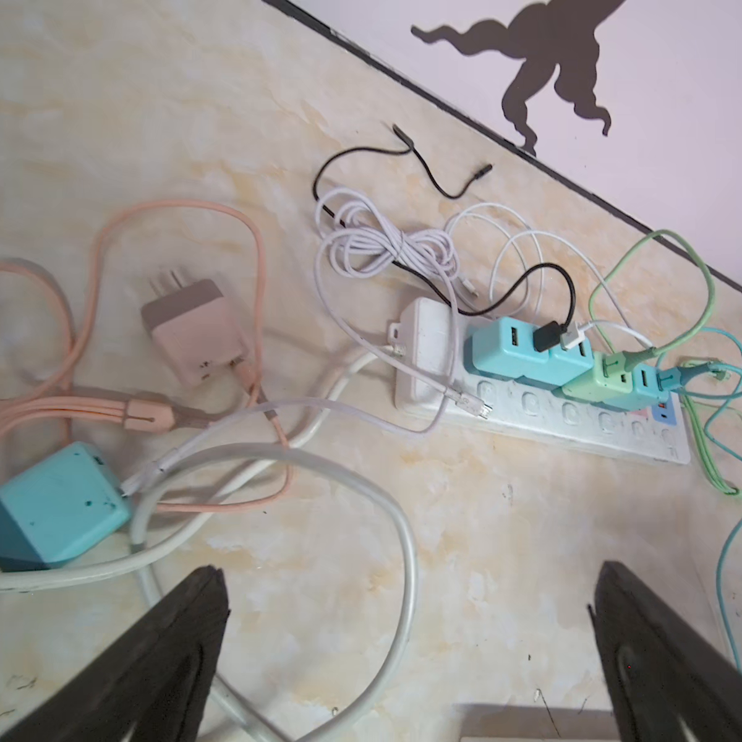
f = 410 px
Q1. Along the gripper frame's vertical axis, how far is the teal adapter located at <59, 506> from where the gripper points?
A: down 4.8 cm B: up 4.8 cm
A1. A

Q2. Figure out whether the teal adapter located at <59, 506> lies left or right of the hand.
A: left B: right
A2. A

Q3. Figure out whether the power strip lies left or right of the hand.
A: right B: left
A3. A

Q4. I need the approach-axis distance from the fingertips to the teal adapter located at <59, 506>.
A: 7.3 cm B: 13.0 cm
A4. A

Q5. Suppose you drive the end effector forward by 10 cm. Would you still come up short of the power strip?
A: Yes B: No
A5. A

